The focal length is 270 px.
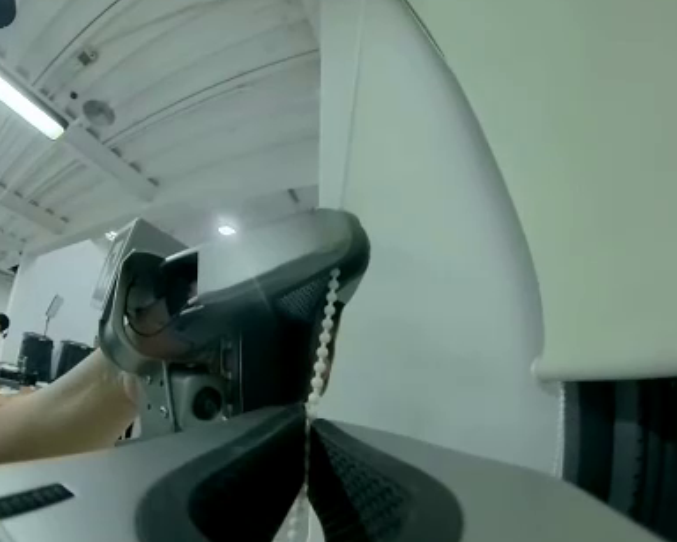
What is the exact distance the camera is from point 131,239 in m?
0.138

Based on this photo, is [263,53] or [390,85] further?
[263,53]

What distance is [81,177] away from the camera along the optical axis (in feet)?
5.560

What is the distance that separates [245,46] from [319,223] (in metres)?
1.489

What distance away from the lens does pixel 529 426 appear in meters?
0.197

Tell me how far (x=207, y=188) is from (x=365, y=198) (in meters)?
1.918

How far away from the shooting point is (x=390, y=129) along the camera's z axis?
1.115ft

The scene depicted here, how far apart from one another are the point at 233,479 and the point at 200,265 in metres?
0.095

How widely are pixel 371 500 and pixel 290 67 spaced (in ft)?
5.261

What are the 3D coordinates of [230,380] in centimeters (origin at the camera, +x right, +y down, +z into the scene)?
(-6.3, 6.5, 14.1)

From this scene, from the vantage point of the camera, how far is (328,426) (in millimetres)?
94

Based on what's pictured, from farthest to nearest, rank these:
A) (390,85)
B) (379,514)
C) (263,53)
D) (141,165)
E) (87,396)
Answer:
(141,165)
(263,53)
(390,85)
(87,396)
(379,514)

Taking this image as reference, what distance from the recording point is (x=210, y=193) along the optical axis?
71.51 inches

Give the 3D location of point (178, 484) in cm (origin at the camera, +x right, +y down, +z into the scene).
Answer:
(-3.8, 5.3, 4.7)

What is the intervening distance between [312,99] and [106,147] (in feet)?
5.224

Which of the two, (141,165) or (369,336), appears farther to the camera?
(141,165)

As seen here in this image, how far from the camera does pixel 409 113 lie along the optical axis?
34.2 centimetres

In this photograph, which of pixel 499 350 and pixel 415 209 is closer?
pixel 499 350

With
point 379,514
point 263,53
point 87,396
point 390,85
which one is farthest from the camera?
point 263,53

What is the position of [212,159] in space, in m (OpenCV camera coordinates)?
(-0.918, -0.838, 1.761)

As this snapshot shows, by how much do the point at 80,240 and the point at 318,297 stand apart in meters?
3.873

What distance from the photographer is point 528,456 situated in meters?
0.188

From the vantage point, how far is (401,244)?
0.283 m
